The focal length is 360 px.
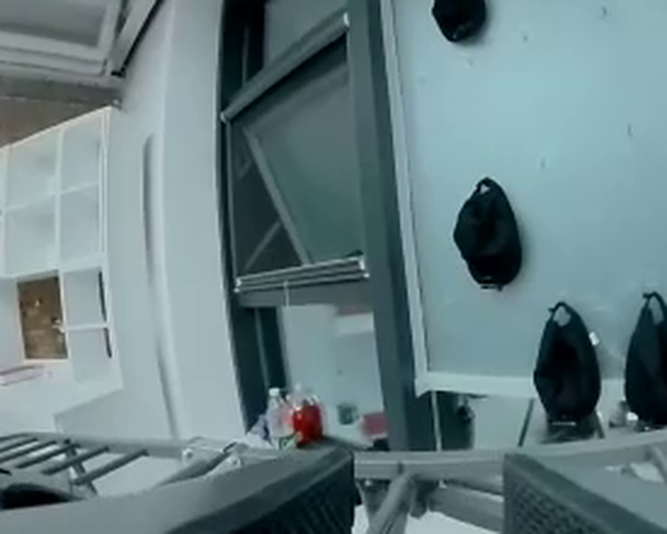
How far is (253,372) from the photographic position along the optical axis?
1.644m

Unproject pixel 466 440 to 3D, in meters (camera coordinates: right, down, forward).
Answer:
(0.370, 0.511, 0.958)

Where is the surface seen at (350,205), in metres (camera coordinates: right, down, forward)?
(0.057, -0.221, 1.310)

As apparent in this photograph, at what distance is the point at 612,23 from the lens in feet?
1.761

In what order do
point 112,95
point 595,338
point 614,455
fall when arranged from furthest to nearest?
point 112,95 > point 595,338 > point 614,455

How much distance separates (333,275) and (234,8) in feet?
5.109

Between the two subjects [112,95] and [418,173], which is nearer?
[418,173]

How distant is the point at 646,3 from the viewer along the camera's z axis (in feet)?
1.558

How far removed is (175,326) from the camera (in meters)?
1.485

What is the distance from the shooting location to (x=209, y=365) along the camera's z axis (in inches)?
61.16

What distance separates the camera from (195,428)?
1.477 m

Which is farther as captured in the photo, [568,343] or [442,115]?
[442,115]

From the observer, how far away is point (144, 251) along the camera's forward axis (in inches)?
65.06

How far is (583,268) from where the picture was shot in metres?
0.638

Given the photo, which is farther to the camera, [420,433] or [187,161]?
[187,161]

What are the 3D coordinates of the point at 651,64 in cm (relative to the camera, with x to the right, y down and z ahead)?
(59.6, -40.9, 49.2)

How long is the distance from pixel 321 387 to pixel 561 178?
4.203 ft

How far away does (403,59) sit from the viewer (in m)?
0.973

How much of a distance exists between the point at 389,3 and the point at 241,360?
4.856 ft

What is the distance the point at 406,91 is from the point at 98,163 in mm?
1443

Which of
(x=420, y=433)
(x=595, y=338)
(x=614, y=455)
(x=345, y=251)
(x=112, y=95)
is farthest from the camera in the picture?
(x=112, y=95)

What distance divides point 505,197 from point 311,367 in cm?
117.1

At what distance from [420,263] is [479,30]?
62.9cm
